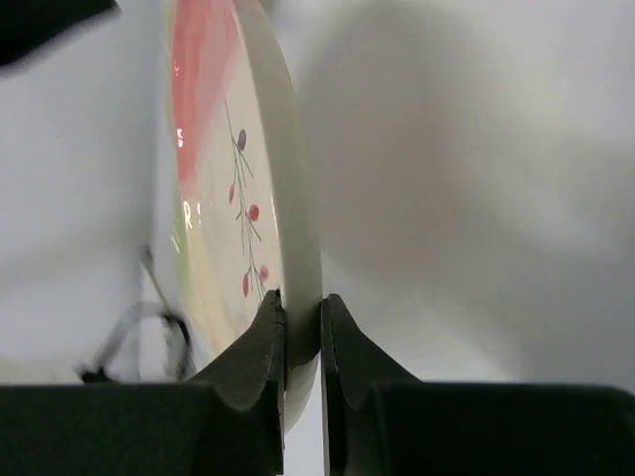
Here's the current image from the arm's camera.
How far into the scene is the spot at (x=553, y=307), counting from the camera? 181 mm.
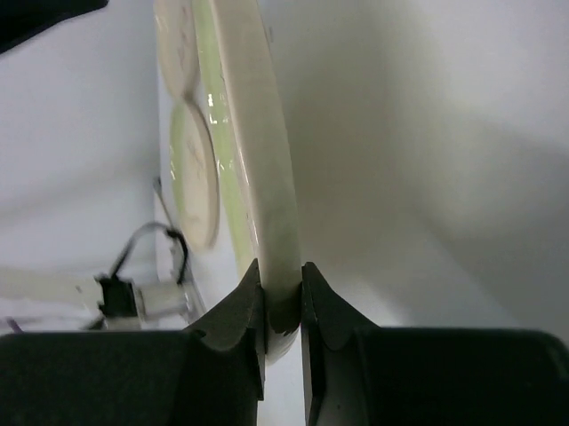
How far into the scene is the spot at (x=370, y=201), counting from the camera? 188 mm.
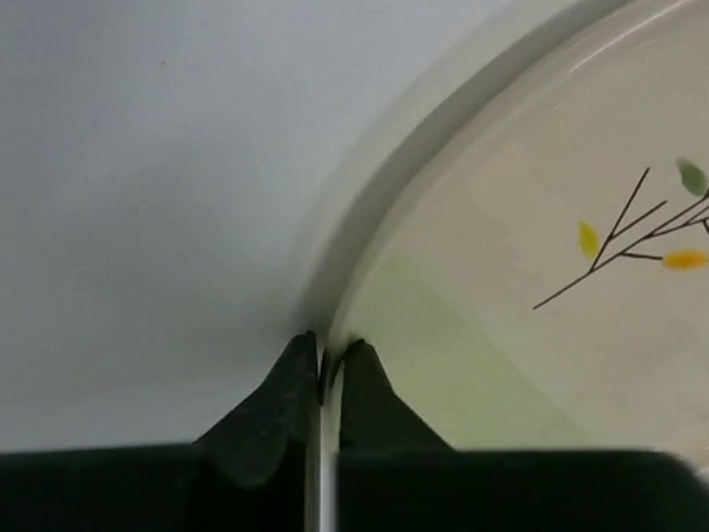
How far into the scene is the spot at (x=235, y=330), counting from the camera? 139 mm.
